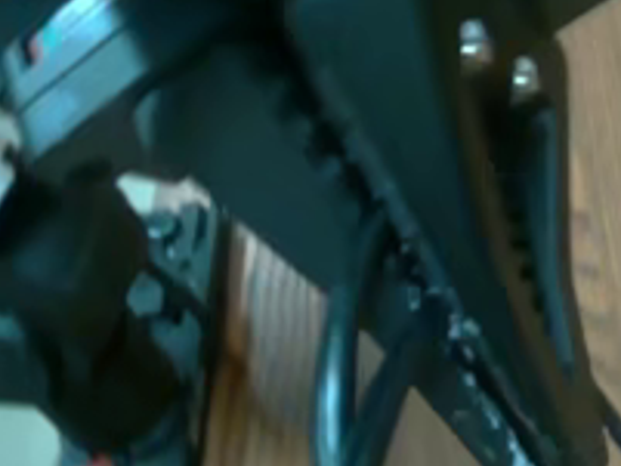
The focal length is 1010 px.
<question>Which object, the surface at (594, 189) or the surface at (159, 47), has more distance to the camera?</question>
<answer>The surface at (594, 189).</answer>
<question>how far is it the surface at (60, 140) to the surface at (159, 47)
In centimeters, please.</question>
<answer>2.3 centimeters.</answer>
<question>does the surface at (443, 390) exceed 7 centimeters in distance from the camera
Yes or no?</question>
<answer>Yes.</answer>
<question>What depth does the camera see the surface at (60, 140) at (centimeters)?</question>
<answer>15.5 centimeters.</answer>
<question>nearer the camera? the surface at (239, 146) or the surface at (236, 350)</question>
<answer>The surface at (239, 146).</answer>
